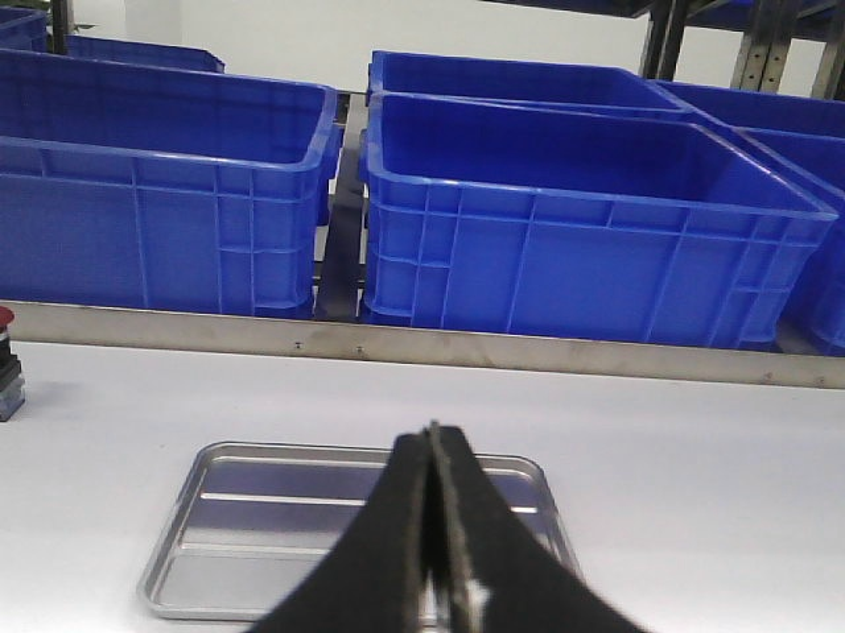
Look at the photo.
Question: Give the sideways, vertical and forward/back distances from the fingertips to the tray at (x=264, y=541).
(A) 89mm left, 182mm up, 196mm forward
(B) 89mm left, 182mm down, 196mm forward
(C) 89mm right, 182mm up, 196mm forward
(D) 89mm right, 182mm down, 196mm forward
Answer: B

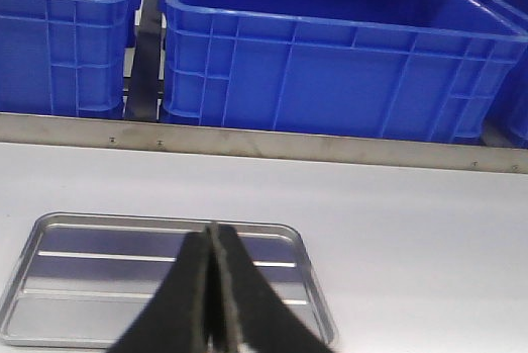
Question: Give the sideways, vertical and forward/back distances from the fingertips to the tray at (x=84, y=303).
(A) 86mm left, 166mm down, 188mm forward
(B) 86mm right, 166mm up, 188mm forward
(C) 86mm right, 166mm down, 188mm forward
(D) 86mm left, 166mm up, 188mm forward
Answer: A

